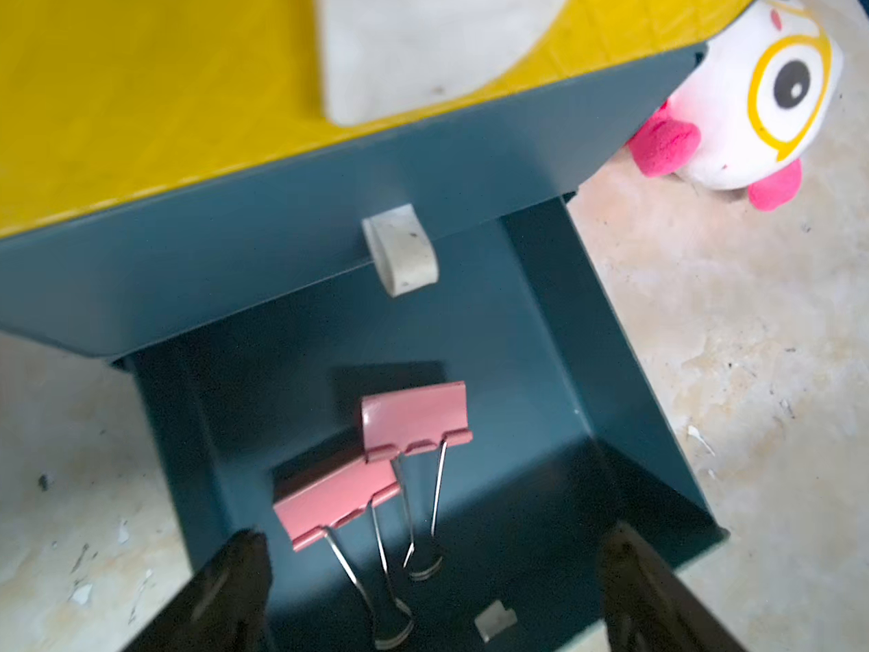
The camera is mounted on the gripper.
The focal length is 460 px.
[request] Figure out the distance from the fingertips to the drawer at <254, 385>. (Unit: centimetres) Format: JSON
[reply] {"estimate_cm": 15.3}
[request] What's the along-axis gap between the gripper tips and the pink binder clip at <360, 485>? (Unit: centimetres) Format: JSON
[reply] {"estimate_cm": 7.9}
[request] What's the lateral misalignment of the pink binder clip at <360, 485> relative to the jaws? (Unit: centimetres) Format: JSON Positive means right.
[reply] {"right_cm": -3.6}
